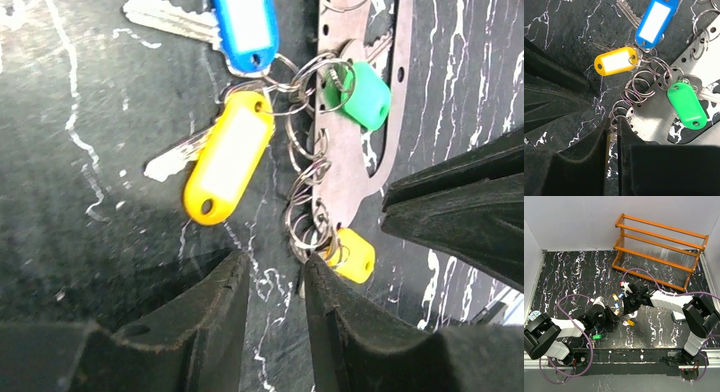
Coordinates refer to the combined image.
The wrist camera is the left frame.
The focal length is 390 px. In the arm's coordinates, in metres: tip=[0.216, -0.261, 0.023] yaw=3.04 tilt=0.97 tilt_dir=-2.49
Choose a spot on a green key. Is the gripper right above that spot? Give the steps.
Green key: pixel (362, 95)
Spot straight below the gripper: (255, 252)
Gap right in the picture ≈ 0.056 m
Gap up in the picture ≈ 0.061 m
Picture right, in the arm's axes = (cos(yaw), sin(yaw)) = (cos(3.04), sin(3.04)) = (-0.995, 0.101)
Picture up, in the arm's axes = (-sin(yaw), cos(yaw)) = (-0.101, -0.995)
Move = gap right × picture right + gap up × picture up = 0.056 × (-0.995, 0.101) + 0.061 × (-0.101, -0.995) = (-0.062, -0.055) m
Goal = tip + move = (0.216, -0.261) + (-0.062, -0.055) = (0.154, -0.316) m
Length of the move = √((-0.062)² + (-0.055)²) = 0.083 m
Lined up (within 0.02 m)? 0.083 ≥ 0.02, so no
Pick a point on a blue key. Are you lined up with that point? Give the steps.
Blue key: pixel (243, 31)
Spot straight below the gripper: (255, 252)
Gap right in the picture ≈ -0.009 m
Gap up in the picture ≈ 0.079 m
Picture right, in the arm's axes = (cos(yaw), sin(yaw)) = (cos(3.04), sin(3.04)) = (-0.995, 0.101)
Picture up, in the arm's axes = (-sin(yaw), cos(yaw)) = (-0.101, -0.995)
Move = gap right × picture right + gap up × picture up = -0.009 × (-0.995, 0.101) + 0.079 × (-0.101, -0.995) = (0.001, -0.080) m
Goal = tip + move = (0.216, -0.261) + (0.001, -0.080) = (0.217, -0.341) m
Length of the move = √(0.001² + (-0.080)²) = 0.080 m
Lined up (within 0.02 m)? 0.080 ≥ 0.02, so no
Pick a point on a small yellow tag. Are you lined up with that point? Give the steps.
Small yellow tag: pixel (350, 254)
Spot straight below the gripper: (255, 252)
Gap right in the picture ≈ 0.059 m
Gap up in the picture ≈ -0.017 m
Picture right, in the arm's axes = (cos(yaw), sin(yaw)) = (cos(3.04), sin(3.04)) = (-0.995, 0.101)
Picture up, in the arm's axes = (-sin(yaw), cos(yaw)) = (-0.101, -0.995)
Move = gap right × picture right + gap up × picture up = 0.059 × (-0.995, 0.101) + (-0.017) × (-0.101, -0.995) = (-0.057, 0.023) m
Goal = tip + move = (0.216, -0.261) + (-0.057, 0.023) = (0.159, -0.238) m
Length of the move = √((-0.057)² + 0.023²) = 0.061 m
Lined up (within 0.02 m)? 0.061 ≥ 0.02, so no
